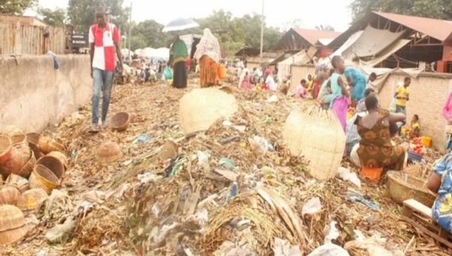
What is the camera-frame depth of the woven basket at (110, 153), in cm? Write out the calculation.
Edge pixels: (95, 153), (122, 153)
True size across the view: about 32.5 cm
Size in pixels = 122 - 95 = 27 px
Focal length: about 420 px
Distance from the camera = focal length * true size / size in pixels = 420 * 32.5 / 27 = 505.6 cm
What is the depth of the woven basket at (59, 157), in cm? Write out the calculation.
Edge pixels: (47, 153), (68, 167)
True size across the view: about 30.6 cm
Size in pixels = sqrt((68 - 47)^2 + (167 - 153)^2) = 25 px
Distance from the camera = focal length * true size / size in pixels = 420 * 30.6 / 25 = 514.1 cm
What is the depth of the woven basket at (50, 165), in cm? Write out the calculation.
Edge pixels: (40, 157), (64, 173)
True size across the view: about 34.0 cm
Size in pixels = sqrt((64 - 40)^2 + (173 - 157)^2) = 29 px
Distance from the camera = focal length * true size / size in pixels = 420 * 34.0 / 29 = 492.4 cm
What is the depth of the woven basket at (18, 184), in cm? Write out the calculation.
Edge pixels: (7, 177), (28, 188)
True size across the view: about 25.5 cm
Size in pixels = sqrt((28 - 7)^2 + (188 - 177)^2) = 24 px
Distance from the camera = focal length * true size / size in pixels = 420 * 25.5 / 24 = 446.2 cm
